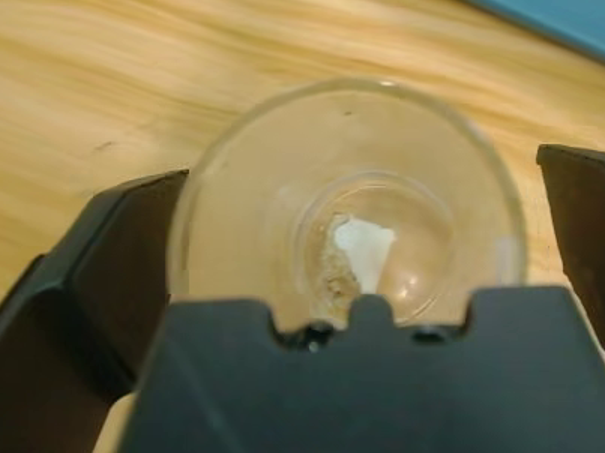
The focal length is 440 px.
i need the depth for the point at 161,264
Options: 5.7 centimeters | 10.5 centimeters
10.5 centimeters
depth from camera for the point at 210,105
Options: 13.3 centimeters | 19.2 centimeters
19.2 centimeters
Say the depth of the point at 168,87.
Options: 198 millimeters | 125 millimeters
198 millimeters
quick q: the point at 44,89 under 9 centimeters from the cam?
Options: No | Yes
No
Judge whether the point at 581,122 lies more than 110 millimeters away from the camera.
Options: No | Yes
Yes
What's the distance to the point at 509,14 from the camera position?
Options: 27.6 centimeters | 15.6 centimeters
15.6 centimeters
